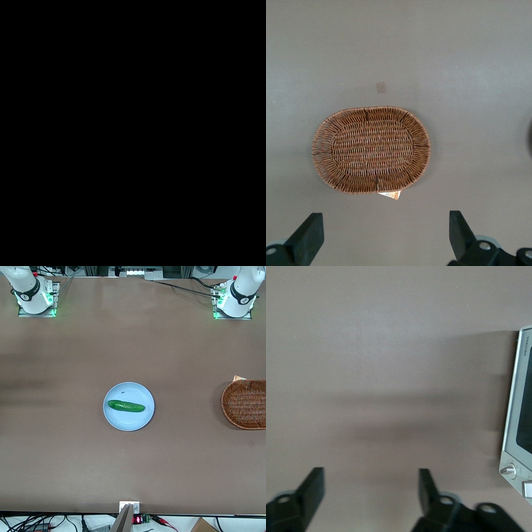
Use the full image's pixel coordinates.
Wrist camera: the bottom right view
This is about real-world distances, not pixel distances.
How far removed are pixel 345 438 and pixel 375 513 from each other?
23.8 cm

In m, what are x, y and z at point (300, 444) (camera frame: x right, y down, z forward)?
(-0.260, 0.121, 0.547)

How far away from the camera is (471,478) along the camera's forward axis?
0.595m

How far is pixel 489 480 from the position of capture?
59.9 cm

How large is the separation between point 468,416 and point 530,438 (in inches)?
5.69

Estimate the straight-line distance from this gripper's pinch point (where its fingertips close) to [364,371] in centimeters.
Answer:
39.7

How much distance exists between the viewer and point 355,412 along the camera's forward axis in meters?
0.542

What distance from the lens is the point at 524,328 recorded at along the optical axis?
48.4cm

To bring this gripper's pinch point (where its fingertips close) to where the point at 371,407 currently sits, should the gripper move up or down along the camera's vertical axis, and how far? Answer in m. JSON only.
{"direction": "up", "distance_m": 0.033}

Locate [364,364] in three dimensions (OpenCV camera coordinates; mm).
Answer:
(-84, -85, 523)

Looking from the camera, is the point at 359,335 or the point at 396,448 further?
the point at 396,448

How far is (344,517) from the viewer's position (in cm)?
59.3

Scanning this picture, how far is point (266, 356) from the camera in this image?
0.503 meters

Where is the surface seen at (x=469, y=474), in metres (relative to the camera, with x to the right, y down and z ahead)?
(0.193, 0.206, 0.593)

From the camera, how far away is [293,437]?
543 mm

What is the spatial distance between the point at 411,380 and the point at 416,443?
0.168 m

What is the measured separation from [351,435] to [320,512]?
24.7 cm

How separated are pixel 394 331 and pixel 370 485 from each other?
41.2cm

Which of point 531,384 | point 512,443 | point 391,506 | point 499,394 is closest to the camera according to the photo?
point 531,384

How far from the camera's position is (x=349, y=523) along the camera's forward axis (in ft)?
1.961

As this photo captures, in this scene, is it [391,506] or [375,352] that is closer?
[375,352]

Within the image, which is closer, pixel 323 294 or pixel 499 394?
pixel 323 294

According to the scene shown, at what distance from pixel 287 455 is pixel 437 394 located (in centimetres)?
42.5

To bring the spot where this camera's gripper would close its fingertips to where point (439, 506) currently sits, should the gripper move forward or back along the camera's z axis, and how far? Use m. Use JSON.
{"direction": "back", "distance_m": 0.057}

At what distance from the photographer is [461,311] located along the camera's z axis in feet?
1.691

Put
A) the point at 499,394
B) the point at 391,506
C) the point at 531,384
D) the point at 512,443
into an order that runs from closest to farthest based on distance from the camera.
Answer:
the point at 531,384, the point at 512,443, the point at 499,394, the point at 391,506

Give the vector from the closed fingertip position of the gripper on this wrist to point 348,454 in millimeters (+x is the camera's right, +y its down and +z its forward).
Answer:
(-117, 95, 407)
